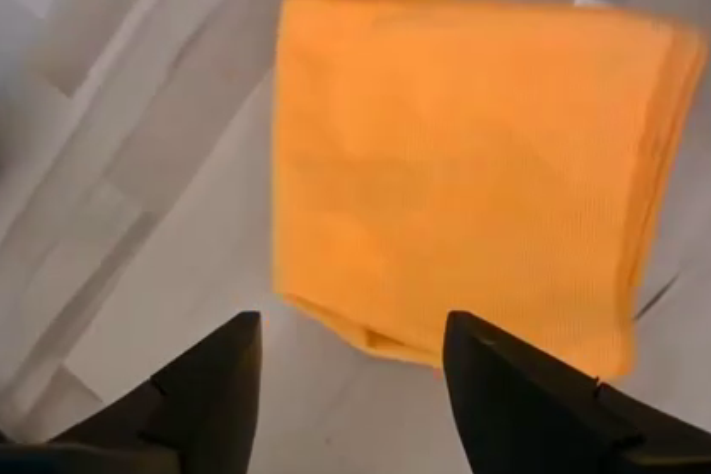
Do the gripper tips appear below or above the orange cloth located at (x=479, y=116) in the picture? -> below
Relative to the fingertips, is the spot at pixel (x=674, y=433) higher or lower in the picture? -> lower
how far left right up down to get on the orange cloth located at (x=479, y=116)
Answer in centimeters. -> right 7.7 centimeters and up 2.5 centimeters
